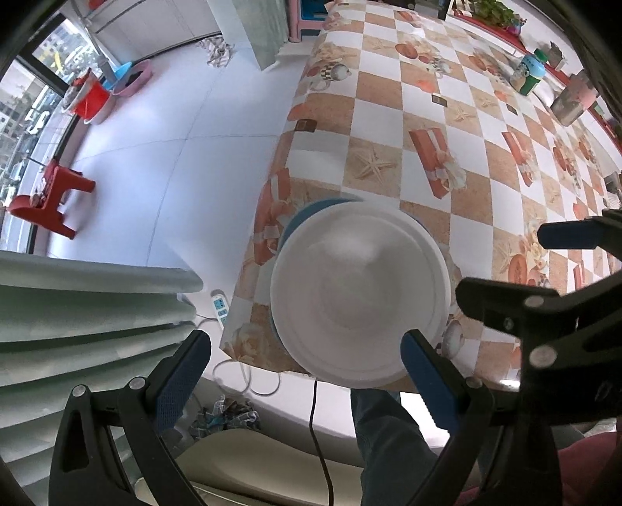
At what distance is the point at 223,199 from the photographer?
33.20 inches

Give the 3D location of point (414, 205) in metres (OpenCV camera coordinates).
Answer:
(0.107, -0.059, 0.214)

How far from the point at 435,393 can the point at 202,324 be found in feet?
2.813

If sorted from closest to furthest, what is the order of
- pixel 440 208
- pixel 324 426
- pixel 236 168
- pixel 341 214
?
pixel 341 214
pixel 440 208
pixel 324 426
pixel 236 168

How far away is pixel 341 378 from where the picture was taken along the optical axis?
148 mm

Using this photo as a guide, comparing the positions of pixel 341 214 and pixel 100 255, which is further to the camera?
pixel 100 255

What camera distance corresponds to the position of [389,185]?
218 millimetres

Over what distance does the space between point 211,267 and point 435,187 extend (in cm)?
77.2

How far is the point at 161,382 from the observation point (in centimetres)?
6.2

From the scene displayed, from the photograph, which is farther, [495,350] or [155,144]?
[155,144]

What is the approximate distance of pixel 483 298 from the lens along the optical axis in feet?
0.236

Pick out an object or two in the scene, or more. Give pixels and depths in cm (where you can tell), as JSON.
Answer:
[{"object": "power strip", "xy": [220, 308], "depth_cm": 79.2}, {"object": "metal cup", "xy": [572, 101]}, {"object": "green-and-blue bottle", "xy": [529, 74]}, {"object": "red stool", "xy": [51, 195]}, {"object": "checked table", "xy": [467, 129], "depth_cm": 21.8}, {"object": "white plate", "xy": [360, 296], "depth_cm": 19.0}]

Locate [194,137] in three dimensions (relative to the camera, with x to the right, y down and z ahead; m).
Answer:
(-0.512, -0.583, 0.904)

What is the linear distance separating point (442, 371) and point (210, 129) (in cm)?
116.1

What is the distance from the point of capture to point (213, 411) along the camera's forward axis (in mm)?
745

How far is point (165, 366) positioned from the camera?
0.229ft

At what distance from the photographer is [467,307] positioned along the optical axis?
8.1 cm

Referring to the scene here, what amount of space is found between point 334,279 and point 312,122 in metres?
0.174
